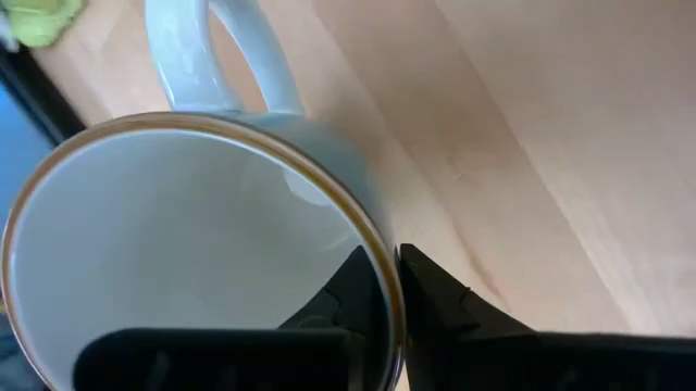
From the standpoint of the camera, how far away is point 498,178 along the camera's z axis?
0.170 m

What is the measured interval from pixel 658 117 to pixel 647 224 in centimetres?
4.7

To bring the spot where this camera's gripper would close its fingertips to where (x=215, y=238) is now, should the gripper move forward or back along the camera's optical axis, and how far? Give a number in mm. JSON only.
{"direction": "forward", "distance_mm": 23}

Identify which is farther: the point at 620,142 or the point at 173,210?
the point at 620,142

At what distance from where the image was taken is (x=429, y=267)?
0.086m

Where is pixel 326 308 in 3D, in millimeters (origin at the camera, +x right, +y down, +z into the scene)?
(-4, 20, 65)

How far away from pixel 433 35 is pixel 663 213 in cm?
12.8

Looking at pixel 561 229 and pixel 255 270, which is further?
pixel 561 229

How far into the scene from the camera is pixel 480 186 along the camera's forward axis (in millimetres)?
175

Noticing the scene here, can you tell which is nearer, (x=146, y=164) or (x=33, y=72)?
(x=146, y=164)

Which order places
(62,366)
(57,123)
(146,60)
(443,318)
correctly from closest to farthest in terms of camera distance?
(443,318)
(62,366)
(146,60)
(57,123)

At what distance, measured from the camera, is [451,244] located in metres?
0.190

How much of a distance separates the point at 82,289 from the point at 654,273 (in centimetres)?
23.1

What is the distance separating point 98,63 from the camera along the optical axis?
23.3 cm

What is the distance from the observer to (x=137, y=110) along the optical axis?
0.235m

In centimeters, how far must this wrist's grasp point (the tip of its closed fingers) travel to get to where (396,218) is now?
8.8

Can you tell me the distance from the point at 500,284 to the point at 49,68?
0.333m

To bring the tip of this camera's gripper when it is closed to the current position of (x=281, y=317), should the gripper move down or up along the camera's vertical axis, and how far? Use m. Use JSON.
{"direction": "down", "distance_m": 0.026}

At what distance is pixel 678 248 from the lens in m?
0.154

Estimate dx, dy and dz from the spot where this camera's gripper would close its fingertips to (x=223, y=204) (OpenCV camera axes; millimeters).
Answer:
(-58, -17, 21)

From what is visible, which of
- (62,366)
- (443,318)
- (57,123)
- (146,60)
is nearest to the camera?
(443,318)

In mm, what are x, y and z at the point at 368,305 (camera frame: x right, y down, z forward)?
(3, 20, 68)

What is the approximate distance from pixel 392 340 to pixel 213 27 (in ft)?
0.633

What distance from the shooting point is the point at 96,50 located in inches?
9.06

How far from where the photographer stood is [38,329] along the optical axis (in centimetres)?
10.4

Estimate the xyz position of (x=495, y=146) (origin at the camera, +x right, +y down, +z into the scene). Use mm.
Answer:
(68, -25, 166)

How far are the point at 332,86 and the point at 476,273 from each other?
0.126 m
